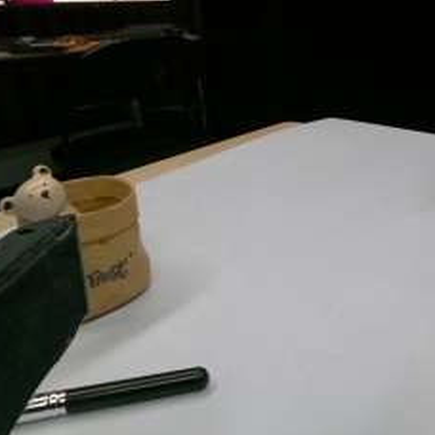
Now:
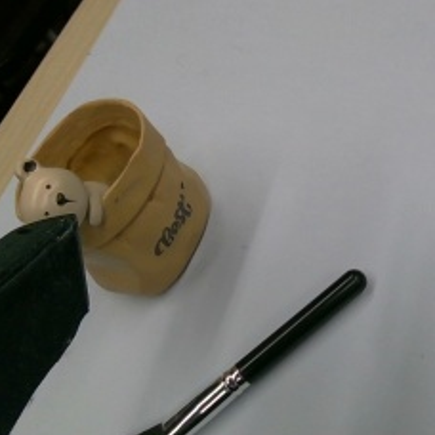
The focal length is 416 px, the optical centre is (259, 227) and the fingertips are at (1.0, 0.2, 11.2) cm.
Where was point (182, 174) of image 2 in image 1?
[136, 247]
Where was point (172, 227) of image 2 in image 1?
[103, 275]
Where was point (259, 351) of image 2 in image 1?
[92, 388]
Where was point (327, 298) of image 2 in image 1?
[170, 376]
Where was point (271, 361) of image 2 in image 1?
[96, 403]
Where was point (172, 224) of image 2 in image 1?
[105, 272]
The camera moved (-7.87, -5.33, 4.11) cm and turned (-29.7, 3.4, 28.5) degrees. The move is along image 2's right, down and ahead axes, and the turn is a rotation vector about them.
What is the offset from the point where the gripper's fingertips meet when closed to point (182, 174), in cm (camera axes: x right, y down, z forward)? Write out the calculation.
In image 1: (136, 247)
Lens distortion: small
Corrected for the turn = (136, 247) rotated by (29.7, -3.4, -28.5) degrees = (69, 97)
Parallax in x = 69 − 182 = -113 px
Pixels from centre = 69 − 259 = -190 px
Depth = (focal length × move right − pixels from centre × move ahead) ÷ parallax = (416 × (-7.87) − (-190) × 4.11) ÷ (-113) = (-3273.92 − (-780.9)) ÷ (-113) = -2493.02 ÷ (-113) = 22.1 cm
Right of the camera = (x − centre x) × depth ÷ focal length = (182 − 259) × 22.1 ÷ 416 = -4.1 cm
Down from the camera = (y − centre y) × depth ÷ focal length = (174 − 227) × 22.1 ÷ 416 = -2.8 cm
From the fingertips = (right, down, depth) − fingertips = (-4.1, -2.8, 22.1) − (1.0, 0.2, 11.2) = (-5.1, -3.0, 10.9) cm
Between the fingers? no
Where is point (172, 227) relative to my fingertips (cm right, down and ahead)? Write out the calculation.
In image 1: (103, 275)
Lens distortion: small
Corrected for the turn = (103, 275) rotated by (29.7, -3.4, -28.5) degrees = (59, 141)
Parallax in x = 59 − 172 = -113 px
Pixels from centre = 59 − 259 = -200 px
Depth = (focal length × move right − pixels from centre × move ahead) ÷ parallax = (416 × (-7.87) − (-200) × 4.11) ÷ (-113) = (-3273.92 − (-822)) ÷ (-113) = -2451.92 ÷ (-113) = 21.7 cm
Right of the camera = (x − centre x) × depth ÷ focal length = (172 − 259) × 21.7 ÷ 416 = -4.5 cm
Down from the camera = (y − centre y) × depth ÷ focal length = (227 − 227) × 21.7 ÷ 416 = 0.0 cm
From the fingertips = (right, down, depth) − fingertips = (-4.5, 0.0, 21.7) − (1.0, 0.2, 11.2) = (-5.5, -0.2, 10.5) cm
Between the fingers? no
